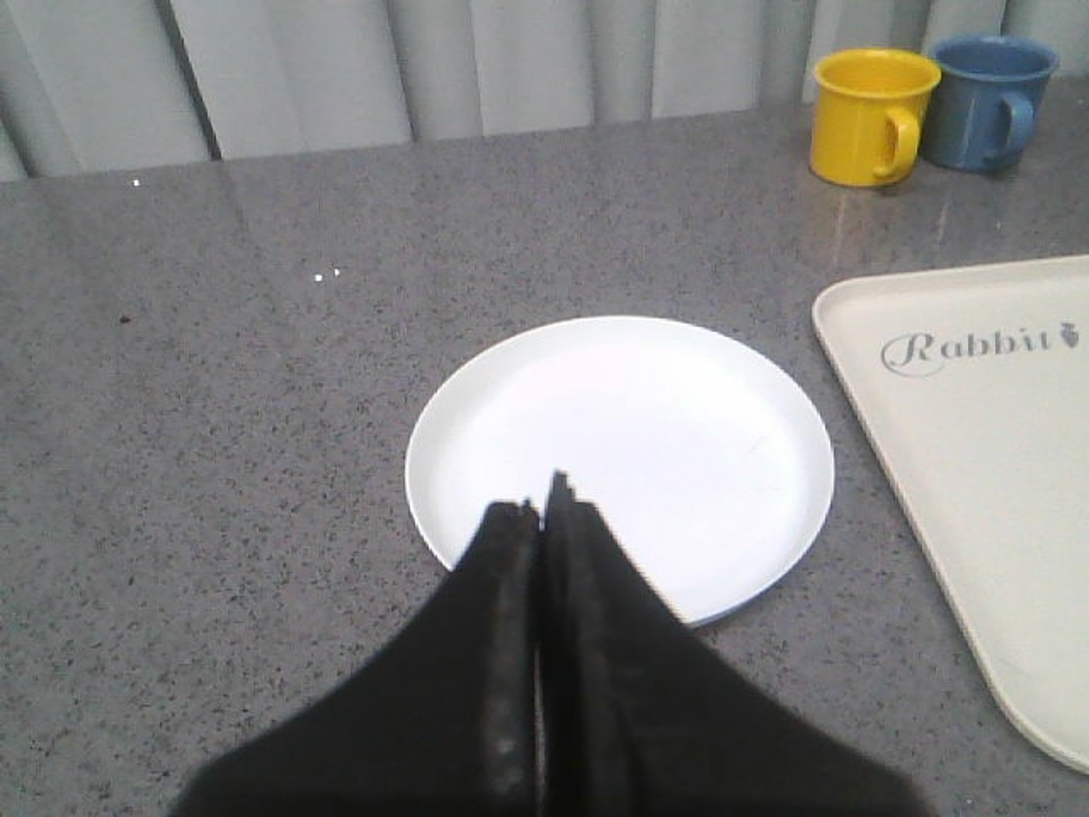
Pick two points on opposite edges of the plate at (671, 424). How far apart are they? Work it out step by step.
True span ≈ 18.3 cm
Edges: (423, 412), (827, 506)
Apparent span = sqrt((827 - 423)^2 + (506 - 412)^2) = 415 px
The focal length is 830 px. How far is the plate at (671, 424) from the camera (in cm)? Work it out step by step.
Depth = focal length * true span / apparent span = 830 * 18.3 / 415 = 36.6 cm
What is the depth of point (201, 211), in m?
0.60
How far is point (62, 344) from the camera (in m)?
0.49
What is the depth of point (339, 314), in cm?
49.5
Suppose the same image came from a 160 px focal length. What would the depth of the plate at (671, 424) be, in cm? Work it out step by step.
Depth = focal length * true span / apparent span = 160 * 18.3 / 415 = 7.1 cm
